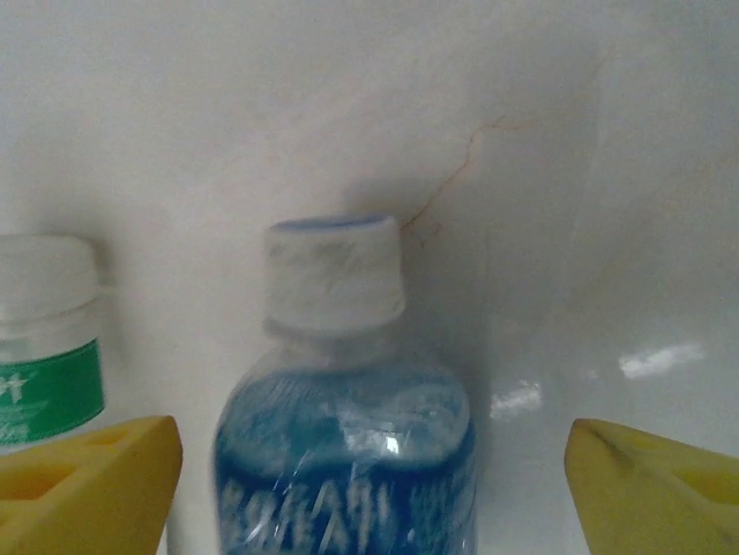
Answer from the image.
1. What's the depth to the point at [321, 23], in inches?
4.2 in
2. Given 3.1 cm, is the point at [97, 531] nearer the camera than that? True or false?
False
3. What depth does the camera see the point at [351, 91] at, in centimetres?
11.0 cm
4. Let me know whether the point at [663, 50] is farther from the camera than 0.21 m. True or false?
False
